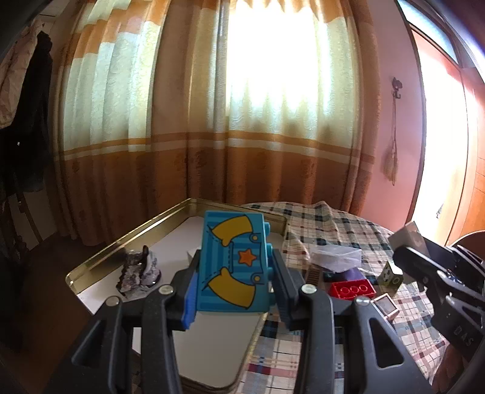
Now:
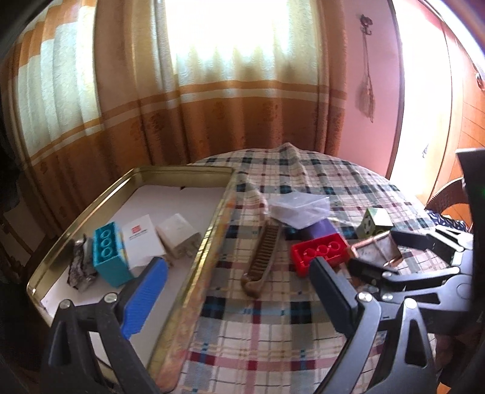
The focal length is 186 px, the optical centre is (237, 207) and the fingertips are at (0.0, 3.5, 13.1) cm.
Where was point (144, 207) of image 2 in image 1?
[194, 236]
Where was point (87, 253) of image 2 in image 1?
[149, 265]
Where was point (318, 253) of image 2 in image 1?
[350, 291]
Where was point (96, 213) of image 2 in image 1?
[152, 230]
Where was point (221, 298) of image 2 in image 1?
[274, 322]
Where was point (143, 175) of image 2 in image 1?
[198, 207]
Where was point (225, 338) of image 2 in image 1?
[278, 353]
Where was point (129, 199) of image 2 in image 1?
[180, 225]
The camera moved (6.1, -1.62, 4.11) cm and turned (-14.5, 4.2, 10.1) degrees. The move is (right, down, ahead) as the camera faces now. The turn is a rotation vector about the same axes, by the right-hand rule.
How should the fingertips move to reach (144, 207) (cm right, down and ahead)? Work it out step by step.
In image 1: (194, 236)
Lens distortion: too large to triangulate
Depth by eye ≈ 27.0 cm
Right of the camera ≈ -14.8 cm
Down from the camera ≈ 0.0 cm
From the fingertips = (right, down, depth) - fingertips = (-14.8, 0.0, 27.0) - (0.0, 3.5, 13.1) = (-14.8, -3.5, 13.9) cm
Between the fingers? no
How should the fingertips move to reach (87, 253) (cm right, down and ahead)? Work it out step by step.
In image 1: (149, 265)
Lens distortion: too large to triangulate
Depth by eye ≈ 14.9 cm
Right of the camera ≈ -16.3 cm
Down from the camera ≈ 5.0 cm
From the fingertips = (right, down, depth) - fingertips = (-16.3, 5.0, 14.9) - (0.0, 3.5, 13.1) = (-16.3, 1.5, 1.8) cm
Between the fingers? no
